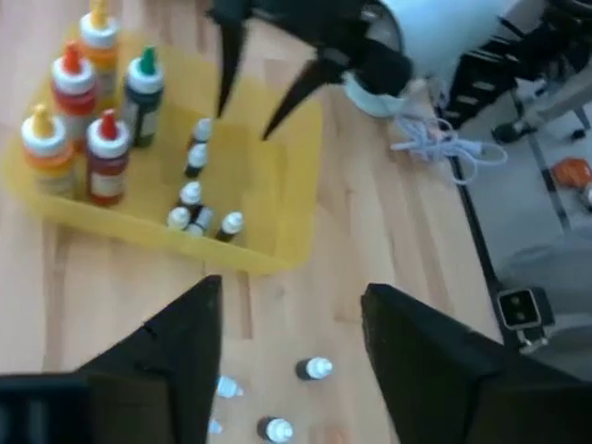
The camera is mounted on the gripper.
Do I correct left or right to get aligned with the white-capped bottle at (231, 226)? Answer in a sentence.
The white-capped bottle at (231, 226) lies to the gripper's left.
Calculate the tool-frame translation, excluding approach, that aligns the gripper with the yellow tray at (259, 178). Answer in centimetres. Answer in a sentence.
To line the gripper up with the yellow tray at (259, 178) in its own frame, it should move 1.3 cm to the left and 4.7 cm down.
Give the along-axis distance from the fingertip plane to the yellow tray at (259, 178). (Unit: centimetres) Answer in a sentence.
Along where the gripper points, the separation between its tips and the yellow tray at (259, 178) is 34.0 cm.
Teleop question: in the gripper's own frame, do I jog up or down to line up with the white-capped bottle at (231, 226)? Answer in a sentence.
To aim directly at the white-capped bottle at (231, 226), the end effector must shift, in its own frame, down.
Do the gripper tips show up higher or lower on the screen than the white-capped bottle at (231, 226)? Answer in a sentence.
In the picture, the gripper tips appear lower than the white-capped bottle at (231, 226).
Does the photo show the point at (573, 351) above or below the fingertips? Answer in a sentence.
In the photo, the point at (573, 351) is below the fingertips.
